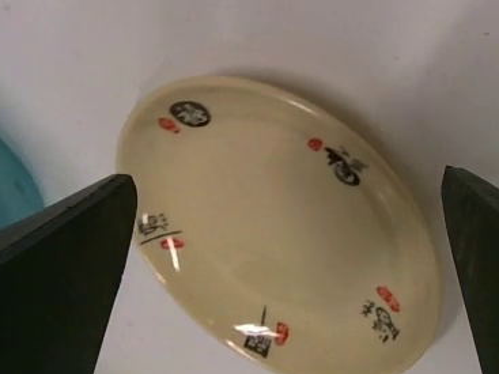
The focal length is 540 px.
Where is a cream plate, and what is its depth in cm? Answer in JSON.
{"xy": [279, 227], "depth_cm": 23.0}
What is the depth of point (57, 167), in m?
0.296
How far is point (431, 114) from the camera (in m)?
0.178
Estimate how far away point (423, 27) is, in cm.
16.6
